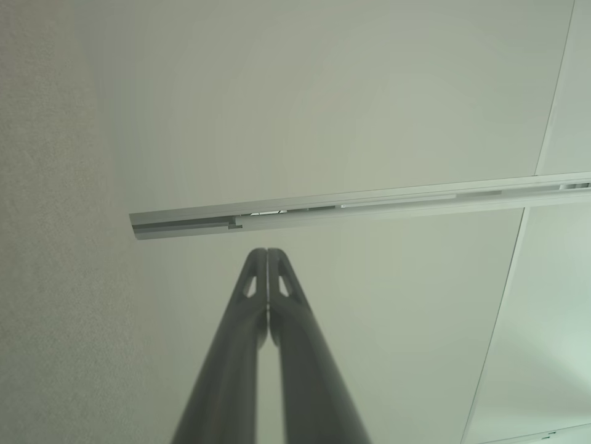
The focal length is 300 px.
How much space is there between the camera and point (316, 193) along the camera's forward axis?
0.730 meters

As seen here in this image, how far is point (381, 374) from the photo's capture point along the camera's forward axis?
97.7 cm

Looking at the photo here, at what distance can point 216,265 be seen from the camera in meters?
0.766

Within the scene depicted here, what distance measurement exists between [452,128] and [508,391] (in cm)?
101.6

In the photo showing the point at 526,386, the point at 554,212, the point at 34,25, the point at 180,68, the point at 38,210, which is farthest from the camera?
the point at 526,386

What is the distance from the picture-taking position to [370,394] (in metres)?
1.001

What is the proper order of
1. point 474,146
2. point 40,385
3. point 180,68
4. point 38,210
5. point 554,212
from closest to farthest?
point 40,385 → point 38,210 → point 180,68 → point 474,146 → point 554,212

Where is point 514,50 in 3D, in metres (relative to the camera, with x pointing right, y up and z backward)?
(0.478, 0.376, -0.688)

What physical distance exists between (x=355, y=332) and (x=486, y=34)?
79.9 centimetres

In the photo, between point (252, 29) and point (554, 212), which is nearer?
point (252, 29)

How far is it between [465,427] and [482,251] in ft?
2.479

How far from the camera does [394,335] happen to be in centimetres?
93.1

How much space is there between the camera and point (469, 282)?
2.987ft

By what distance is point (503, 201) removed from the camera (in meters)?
0.821

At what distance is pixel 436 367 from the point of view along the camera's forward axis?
1.005 m

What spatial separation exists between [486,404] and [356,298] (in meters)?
0.751

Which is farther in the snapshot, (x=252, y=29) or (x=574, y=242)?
(x=574, y=242)

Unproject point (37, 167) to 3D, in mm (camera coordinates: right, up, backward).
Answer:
(-197, 42, -212)

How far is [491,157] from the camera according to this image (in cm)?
77.0

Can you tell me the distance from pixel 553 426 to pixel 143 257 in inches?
65.93

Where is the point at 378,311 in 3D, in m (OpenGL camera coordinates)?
(0.243, -0.262, -0.893)

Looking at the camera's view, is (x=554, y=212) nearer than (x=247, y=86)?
No

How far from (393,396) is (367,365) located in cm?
18.2
